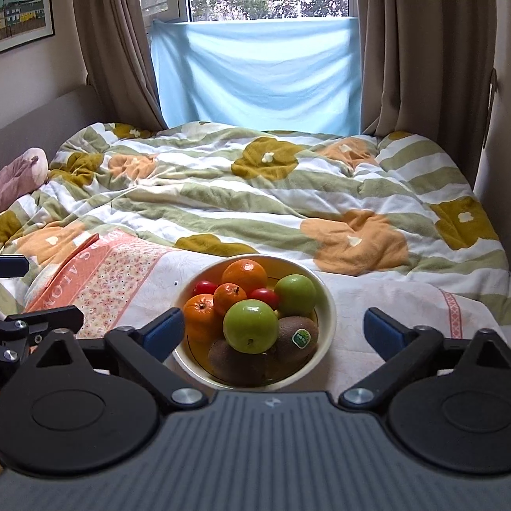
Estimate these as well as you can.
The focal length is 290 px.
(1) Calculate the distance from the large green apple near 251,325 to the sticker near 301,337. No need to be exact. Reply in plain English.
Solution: The distance separating the large green apple near 251,325 and the sticker near 301,337 is roughly 61 mm.
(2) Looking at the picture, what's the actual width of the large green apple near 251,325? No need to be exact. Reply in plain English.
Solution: The real width of the large green apple near 251,325 is roughly 53 mm.
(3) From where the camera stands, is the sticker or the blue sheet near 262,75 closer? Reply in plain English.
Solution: Checking the sticker against the blue sheet, the one with less depth is the sticker.
